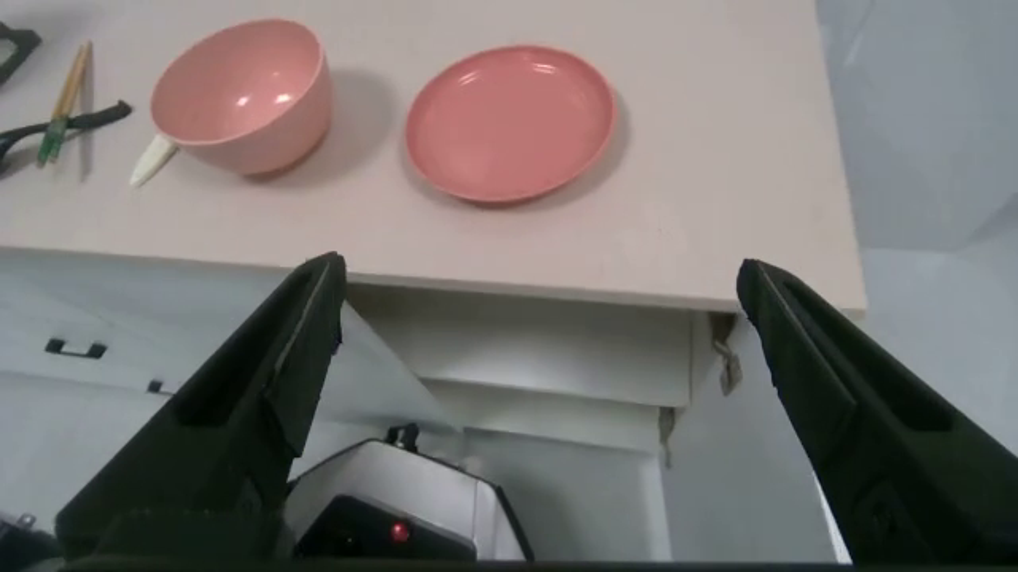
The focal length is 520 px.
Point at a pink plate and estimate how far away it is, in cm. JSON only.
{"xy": [509, 123], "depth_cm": 43.4}
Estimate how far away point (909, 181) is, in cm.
102.4
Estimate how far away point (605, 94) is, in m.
0.42
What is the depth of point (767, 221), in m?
0.36
